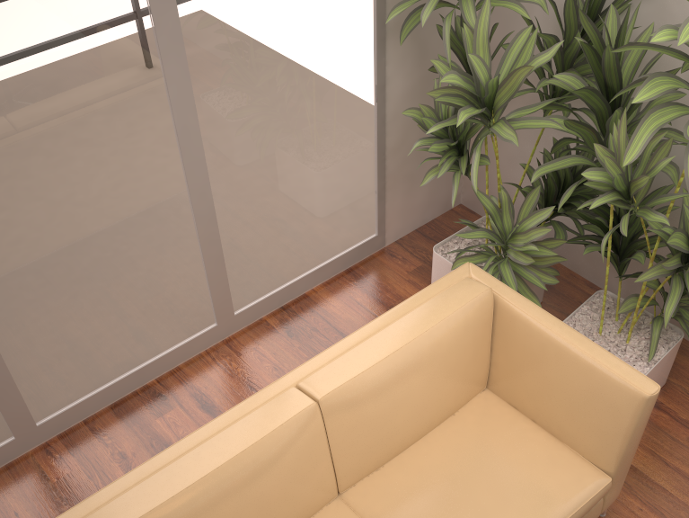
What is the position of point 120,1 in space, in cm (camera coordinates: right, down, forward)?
(-74, -84, 274)

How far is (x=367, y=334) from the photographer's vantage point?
107 inches

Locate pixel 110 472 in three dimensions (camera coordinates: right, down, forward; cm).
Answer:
(-99, 90, 327)

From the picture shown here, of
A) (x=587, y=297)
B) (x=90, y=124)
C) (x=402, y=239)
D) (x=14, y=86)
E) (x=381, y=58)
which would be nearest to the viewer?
(x=14, y=86)

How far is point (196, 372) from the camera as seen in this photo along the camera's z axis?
12.1 ft

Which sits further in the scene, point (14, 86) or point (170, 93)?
point (170, 93)

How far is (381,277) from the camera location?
4.17 meters

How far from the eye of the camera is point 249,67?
3.21m

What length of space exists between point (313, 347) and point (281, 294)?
1.12 ft

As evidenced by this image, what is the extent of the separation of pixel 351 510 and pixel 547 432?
79 cm

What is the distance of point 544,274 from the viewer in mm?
3463

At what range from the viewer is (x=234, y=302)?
378 centimetres

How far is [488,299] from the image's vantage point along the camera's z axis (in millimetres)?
2837

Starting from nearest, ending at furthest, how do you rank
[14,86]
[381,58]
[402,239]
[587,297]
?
[14,86] → [381,58] → [587,297] → [402,239]

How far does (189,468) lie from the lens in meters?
2.27

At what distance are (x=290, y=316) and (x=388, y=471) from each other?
1.38 metres

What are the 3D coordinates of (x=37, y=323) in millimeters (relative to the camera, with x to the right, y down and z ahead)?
(-1198, 251, 3093)

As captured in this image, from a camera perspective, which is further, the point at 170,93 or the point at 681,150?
the point at 681,150

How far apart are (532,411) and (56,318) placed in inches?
74.2

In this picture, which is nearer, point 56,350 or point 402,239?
point 56,350

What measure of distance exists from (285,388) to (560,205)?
124cm

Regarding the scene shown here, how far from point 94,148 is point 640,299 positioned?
7.11ft

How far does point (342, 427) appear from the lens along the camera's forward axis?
2.55 m
